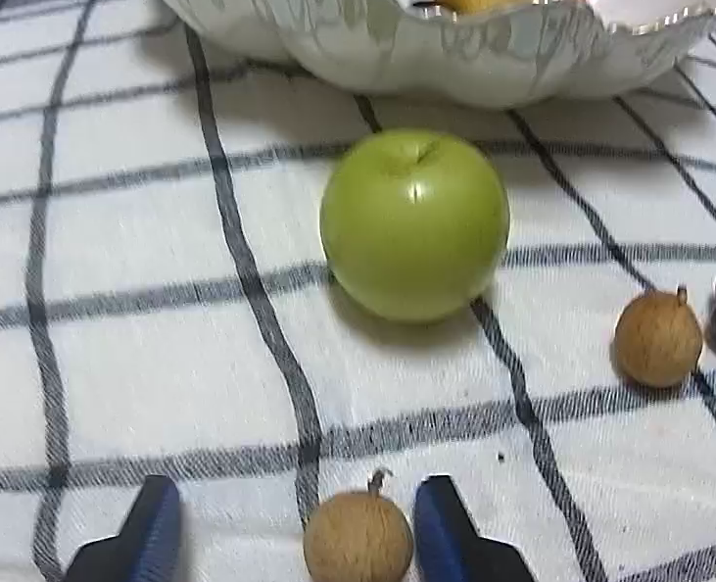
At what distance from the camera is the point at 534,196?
7.94 inches

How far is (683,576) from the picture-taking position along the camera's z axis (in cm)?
12.1

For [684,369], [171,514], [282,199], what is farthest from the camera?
[282,199]

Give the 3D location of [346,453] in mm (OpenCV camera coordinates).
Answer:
(-2, 38, 137)

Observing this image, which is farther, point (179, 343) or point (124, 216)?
point (124, 216)

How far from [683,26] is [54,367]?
221 mm

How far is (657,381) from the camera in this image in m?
0.15

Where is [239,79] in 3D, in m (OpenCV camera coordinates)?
(-0.047, -0.087, 0.231)

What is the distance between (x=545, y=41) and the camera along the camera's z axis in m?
0.16

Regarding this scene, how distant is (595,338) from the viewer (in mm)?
165

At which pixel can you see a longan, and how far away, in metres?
(358, 546), 0.105 metres

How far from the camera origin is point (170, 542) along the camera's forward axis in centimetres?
10.6

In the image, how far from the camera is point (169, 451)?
0.13m

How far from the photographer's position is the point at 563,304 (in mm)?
173

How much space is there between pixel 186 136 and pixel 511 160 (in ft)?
0.39

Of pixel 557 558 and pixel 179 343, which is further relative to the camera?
pixel 179 343

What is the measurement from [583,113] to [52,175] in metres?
0.21

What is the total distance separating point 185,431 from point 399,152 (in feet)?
0.28
